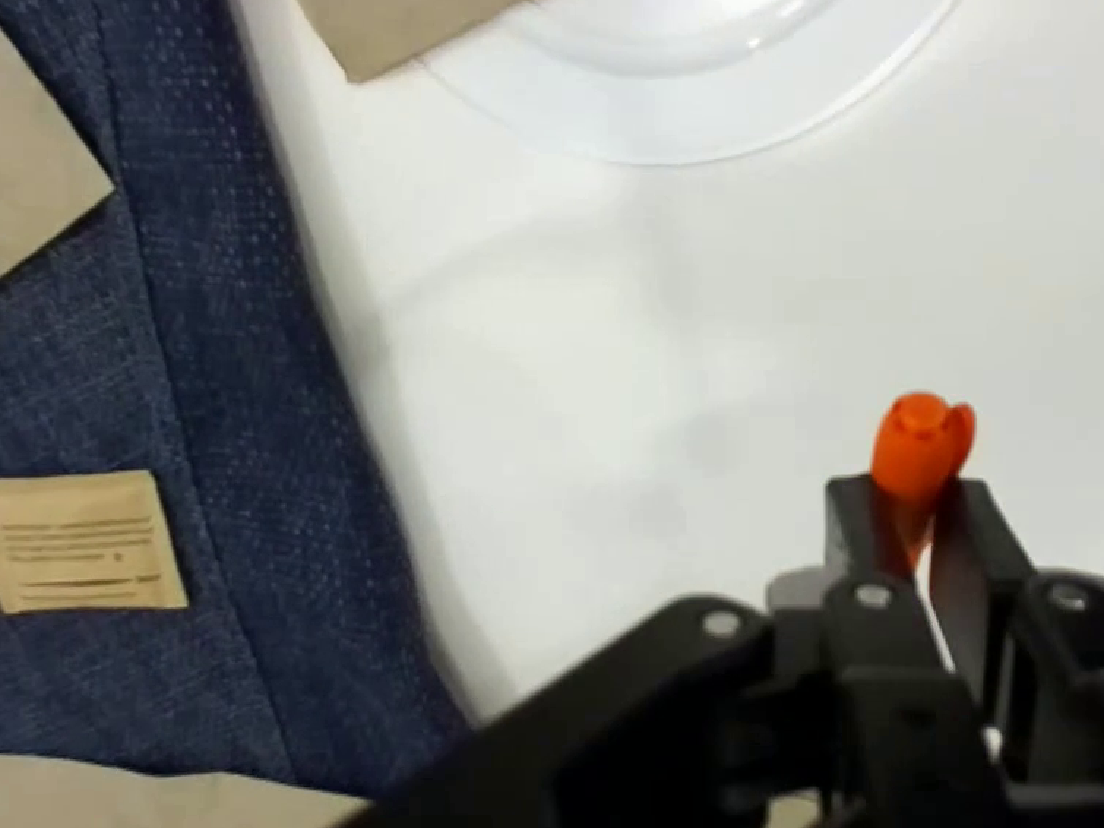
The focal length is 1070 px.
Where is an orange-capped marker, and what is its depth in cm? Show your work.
Pixel: (926, 433)
Endpoints: (874, 457), (941, 488)
Span in pixels = √((941 - 874)² + (488 - 457)²) = 74 px
Real span ≈ 1.1 cm
Distance = focal length × real span / span in pixels = 1070 × 1.1 / 74 = 15.9 cm
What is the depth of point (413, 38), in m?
0.28
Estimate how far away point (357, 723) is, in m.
0.35
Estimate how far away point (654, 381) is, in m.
0.32
